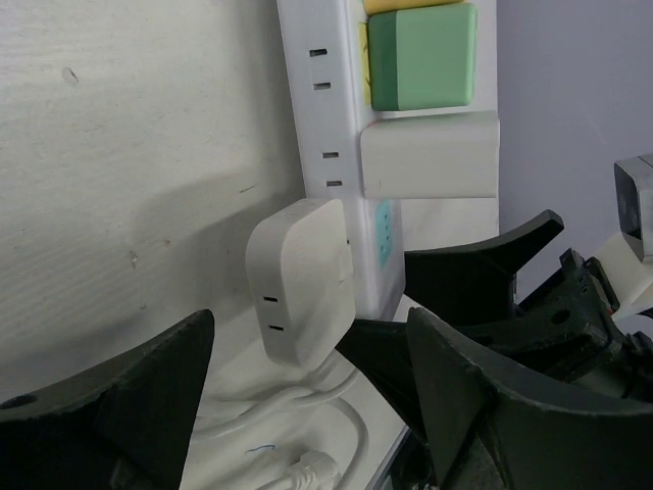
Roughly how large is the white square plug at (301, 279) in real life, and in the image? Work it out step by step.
Actual size ~ 6.5 cm
Opposite edges: (288, 207), (317, 365)
Apparent size = sqrt((317 - 288)**2 + (365 - 207)**2) = 161 px
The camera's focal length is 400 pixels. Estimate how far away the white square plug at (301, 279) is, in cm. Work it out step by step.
Distance from the camera = focal length * actual size / apparent size = 400 * 6.5 / 161 = 16.1 cm
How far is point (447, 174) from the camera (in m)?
0.162
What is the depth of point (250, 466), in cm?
21.4
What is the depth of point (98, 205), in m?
0.139
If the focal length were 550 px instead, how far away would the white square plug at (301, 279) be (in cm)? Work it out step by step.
Distance from the camera = focal length * actual size / apparent size = 550 * 6.5 / 161 = 22.2 cm
